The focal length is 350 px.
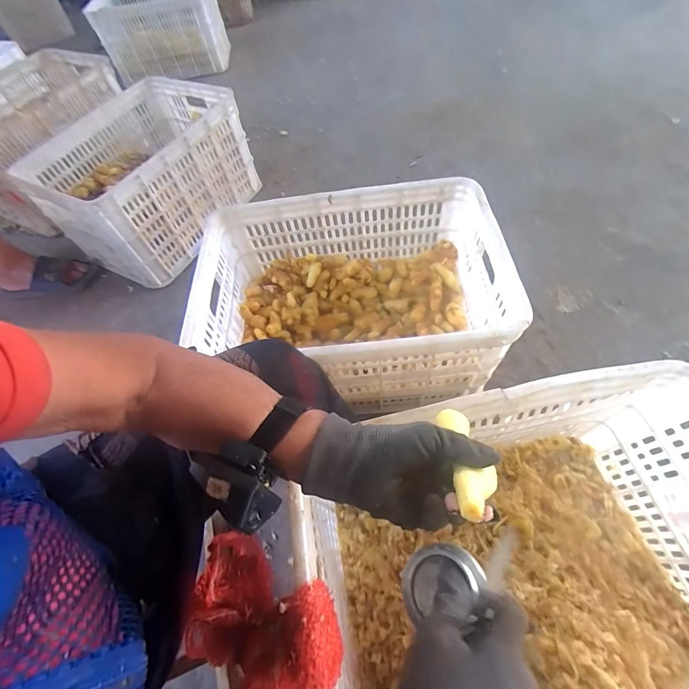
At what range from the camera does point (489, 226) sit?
0.608 meters

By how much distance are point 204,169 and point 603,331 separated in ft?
3.539

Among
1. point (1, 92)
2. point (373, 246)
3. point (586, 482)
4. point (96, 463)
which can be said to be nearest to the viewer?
point (96, 463)

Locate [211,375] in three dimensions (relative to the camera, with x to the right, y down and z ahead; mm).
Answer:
(-110, 25, 287)

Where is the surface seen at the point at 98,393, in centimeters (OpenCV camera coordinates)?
(-17.5, 3.5, 24.7)

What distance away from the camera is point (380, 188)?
666mm

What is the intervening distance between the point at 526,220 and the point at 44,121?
137.8 centimetres

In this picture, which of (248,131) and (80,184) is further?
(248,131)

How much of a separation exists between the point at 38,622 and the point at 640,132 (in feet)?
5.542

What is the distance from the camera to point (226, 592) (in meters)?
0.378

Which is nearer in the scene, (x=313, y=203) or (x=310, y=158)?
(x=313, y=203)

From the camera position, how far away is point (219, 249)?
680 millimetres

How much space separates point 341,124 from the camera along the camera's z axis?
1.326 metres

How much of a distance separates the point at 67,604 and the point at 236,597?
20.1cm

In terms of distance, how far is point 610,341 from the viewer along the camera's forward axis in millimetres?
771

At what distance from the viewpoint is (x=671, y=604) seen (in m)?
0.494

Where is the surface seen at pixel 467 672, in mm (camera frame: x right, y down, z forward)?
(69, 185, 196)

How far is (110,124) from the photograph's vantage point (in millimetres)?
1020

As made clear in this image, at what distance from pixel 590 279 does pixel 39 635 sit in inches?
41.92

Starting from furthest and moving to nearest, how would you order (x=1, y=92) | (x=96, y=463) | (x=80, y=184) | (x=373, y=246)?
(x=1, y=92) → (x=80, y=184) → (x=373, y=246) → (x=96, y=463)

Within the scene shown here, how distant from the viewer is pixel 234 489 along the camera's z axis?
230 mm

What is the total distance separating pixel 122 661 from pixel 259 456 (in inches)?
5.54

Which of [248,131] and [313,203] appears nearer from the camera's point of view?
[313,203]
